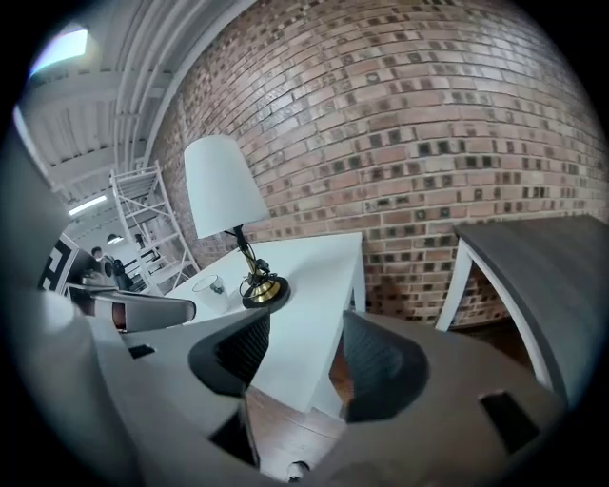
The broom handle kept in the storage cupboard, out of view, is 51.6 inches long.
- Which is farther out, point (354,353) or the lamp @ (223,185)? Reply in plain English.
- The lamp @ (223,185) lies farther out.
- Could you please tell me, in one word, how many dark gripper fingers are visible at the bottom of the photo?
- Two.
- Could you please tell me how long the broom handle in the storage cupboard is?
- The broom handle is 51.6 inches long.
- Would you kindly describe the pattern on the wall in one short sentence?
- The wall has rows of reddish-brown bricks with scattered darker patches.
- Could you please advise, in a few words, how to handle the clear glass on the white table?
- Grip it gently and keep it upright.
